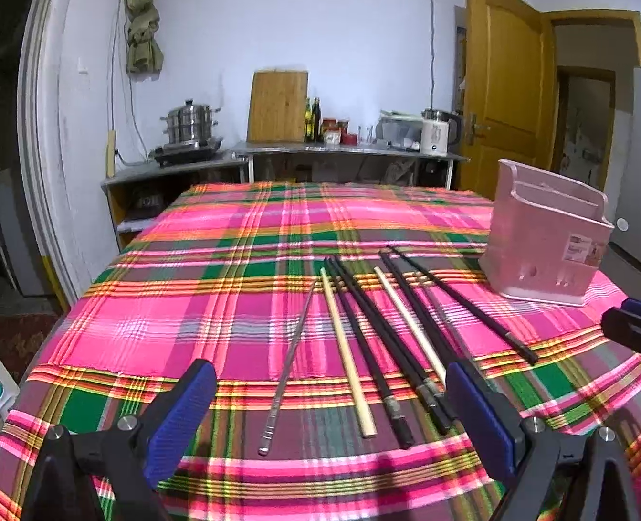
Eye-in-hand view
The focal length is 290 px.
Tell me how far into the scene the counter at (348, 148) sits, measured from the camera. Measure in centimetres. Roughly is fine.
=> approximately 131 centimetres
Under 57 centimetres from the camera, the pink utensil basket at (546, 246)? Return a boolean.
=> true
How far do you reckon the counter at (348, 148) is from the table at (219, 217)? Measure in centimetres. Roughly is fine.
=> approximately 100 centimetres
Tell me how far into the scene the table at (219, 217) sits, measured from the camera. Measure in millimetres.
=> approximately 469 millimetres
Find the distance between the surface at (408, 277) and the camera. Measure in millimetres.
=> approximately 310 millimetres
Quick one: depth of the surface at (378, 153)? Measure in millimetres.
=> approximately 1295 millimetres
